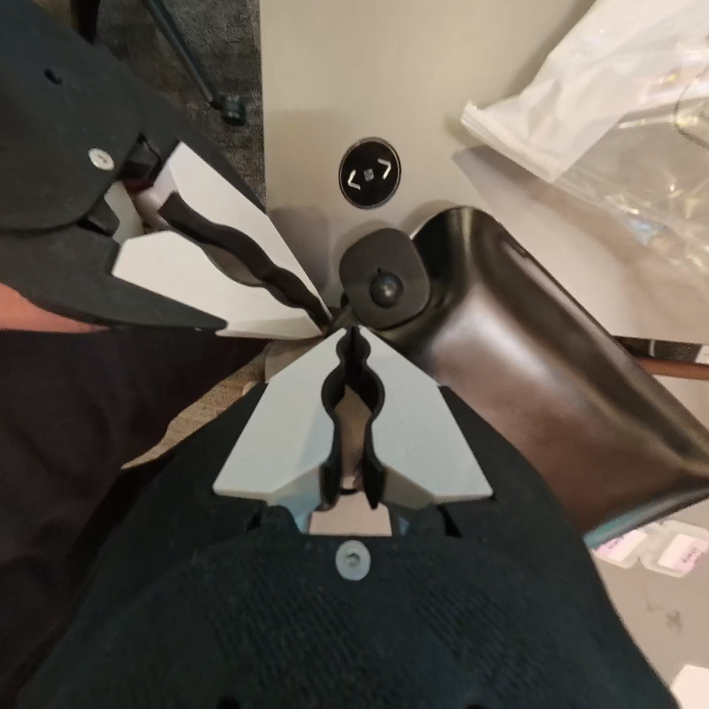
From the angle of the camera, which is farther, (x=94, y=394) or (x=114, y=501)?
(x=114, y=501)

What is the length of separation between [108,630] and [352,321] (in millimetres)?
131

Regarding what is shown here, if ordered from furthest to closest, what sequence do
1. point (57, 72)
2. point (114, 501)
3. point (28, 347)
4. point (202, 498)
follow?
1. point (114, 501)
2. point (28, 347)
3. point (57, 72)
4. point (202, 498)

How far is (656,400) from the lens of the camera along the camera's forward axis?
140 millimetres

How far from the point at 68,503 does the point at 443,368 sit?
0.270m

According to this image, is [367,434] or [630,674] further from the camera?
[367,434]

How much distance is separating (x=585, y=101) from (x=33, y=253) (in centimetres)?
17.8

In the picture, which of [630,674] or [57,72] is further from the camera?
[57,72]

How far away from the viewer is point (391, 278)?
147 millimetres

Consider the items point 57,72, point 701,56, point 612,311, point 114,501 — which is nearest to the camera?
point 57,72

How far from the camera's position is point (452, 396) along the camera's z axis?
9.1 cm

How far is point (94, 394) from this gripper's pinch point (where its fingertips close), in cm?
21.5

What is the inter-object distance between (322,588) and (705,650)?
322 millimetres

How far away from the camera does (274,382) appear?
95 millimetres

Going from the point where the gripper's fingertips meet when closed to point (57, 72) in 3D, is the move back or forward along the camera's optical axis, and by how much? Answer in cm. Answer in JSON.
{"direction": "back", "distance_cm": 6.6}

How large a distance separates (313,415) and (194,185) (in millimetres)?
103

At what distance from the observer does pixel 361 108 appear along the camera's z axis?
15.7 centimetres

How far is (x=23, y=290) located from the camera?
0.254 ft

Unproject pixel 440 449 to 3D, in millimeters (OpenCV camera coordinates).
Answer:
(21, 24, 74)

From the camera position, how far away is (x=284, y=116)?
0.166 meters

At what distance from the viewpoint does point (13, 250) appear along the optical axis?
7.7 cm

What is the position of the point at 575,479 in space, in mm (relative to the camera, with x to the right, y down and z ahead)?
(114, 65, 153)

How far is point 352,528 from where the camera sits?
22.9 cm

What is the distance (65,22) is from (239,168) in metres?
0.603

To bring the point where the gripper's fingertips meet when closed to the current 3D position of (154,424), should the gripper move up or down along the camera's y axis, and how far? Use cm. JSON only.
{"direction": "down", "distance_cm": 8.1}

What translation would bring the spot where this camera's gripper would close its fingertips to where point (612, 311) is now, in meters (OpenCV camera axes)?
(0.139, -0.009, 0.007)

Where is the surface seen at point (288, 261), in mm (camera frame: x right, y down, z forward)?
(-32, -45, 144)
